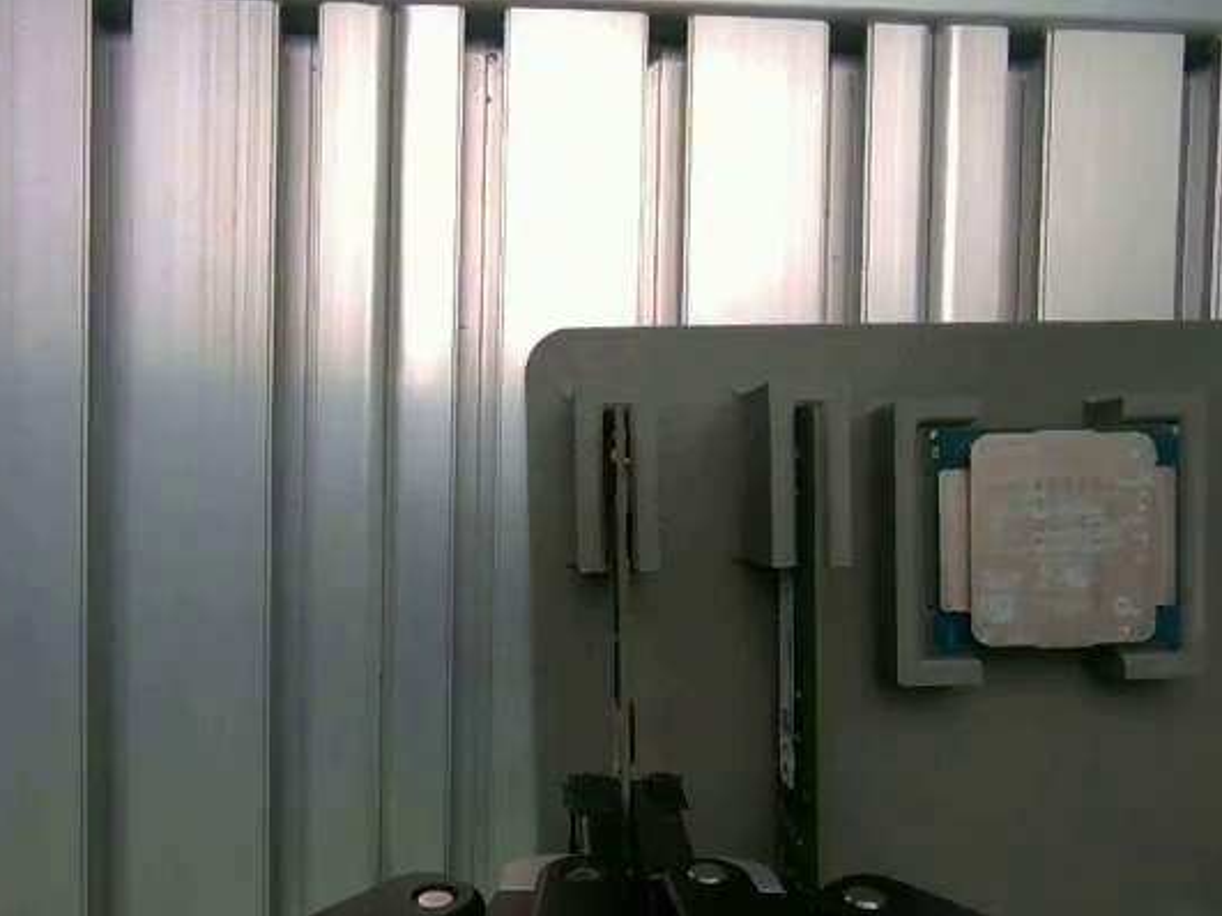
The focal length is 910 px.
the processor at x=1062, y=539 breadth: 4.9 centimetres
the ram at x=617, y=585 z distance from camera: 16.6 centimetres
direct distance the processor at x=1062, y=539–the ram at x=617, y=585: 8.9 centimetres
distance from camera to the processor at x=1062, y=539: 17.7 centimetres
